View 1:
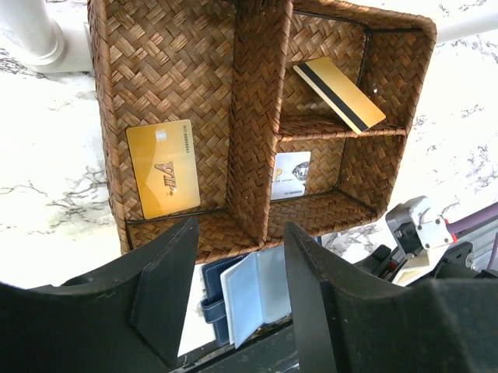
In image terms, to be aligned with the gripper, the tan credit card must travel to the right.
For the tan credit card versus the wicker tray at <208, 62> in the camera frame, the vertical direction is down.
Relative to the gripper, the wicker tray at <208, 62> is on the left.
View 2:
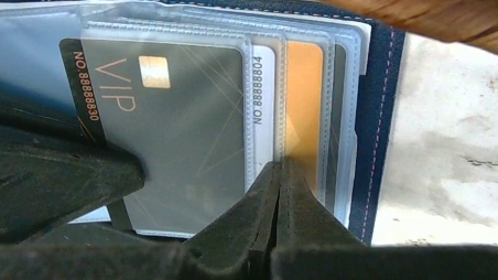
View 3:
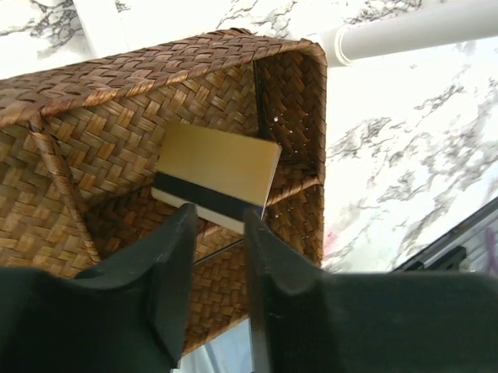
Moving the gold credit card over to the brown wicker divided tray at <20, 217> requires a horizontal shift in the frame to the left.
